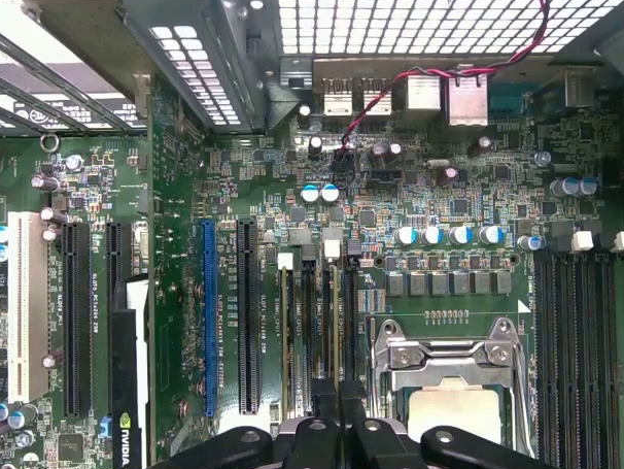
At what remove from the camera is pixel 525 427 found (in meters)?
0.193

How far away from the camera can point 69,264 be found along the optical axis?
18.8 centimetres

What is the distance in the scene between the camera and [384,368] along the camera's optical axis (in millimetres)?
194

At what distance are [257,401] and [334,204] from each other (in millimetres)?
101

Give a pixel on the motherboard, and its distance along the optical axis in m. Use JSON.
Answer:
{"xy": [446, 193], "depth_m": 0.200}

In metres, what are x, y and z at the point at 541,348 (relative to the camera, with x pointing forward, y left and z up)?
(0.197, -0.112, -0.056)

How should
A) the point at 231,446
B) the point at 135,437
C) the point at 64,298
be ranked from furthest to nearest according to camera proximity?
the point at 64,298
the point at 135,437
the point at 231,446

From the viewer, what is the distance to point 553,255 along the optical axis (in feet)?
0.629

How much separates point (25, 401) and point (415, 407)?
177 mm

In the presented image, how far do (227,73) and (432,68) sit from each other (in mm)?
91

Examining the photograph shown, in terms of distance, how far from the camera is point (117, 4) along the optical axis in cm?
9.4

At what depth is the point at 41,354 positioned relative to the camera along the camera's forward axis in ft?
0.611

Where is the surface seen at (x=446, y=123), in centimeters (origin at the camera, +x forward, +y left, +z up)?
(17.6, -5.8, 4.8)

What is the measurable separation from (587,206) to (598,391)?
0.091m

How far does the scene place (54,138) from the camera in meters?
0.197

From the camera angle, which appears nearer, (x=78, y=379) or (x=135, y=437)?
(x=135, y=437)

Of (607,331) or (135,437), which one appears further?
(607,331)

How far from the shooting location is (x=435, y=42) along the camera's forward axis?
15.5cm
